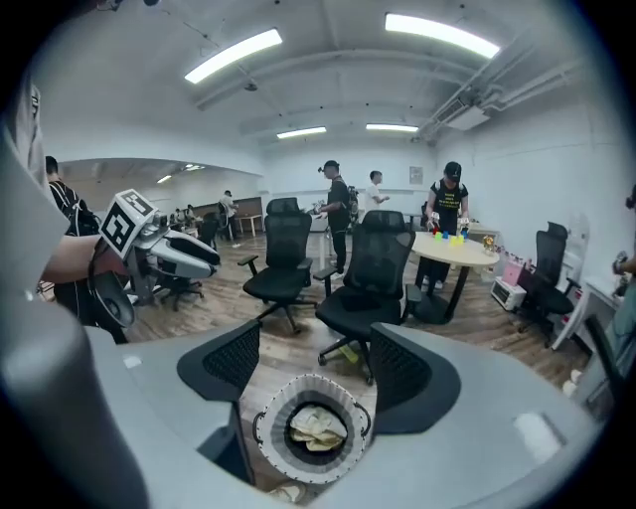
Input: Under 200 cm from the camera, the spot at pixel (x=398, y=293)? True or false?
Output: True.
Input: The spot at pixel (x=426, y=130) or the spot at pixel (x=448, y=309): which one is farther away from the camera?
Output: spot at pixel (x=426, y=130)
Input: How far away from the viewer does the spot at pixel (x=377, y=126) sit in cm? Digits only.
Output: 259
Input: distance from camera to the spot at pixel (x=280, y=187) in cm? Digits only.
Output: 477
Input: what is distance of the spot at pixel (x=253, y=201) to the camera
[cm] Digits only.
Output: 518
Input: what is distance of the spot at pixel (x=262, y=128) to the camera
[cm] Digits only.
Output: 330
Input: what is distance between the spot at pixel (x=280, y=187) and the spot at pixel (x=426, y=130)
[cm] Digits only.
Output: 467
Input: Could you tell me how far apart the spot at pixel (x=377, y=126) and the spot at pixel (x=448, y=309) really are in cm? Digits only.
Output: 359
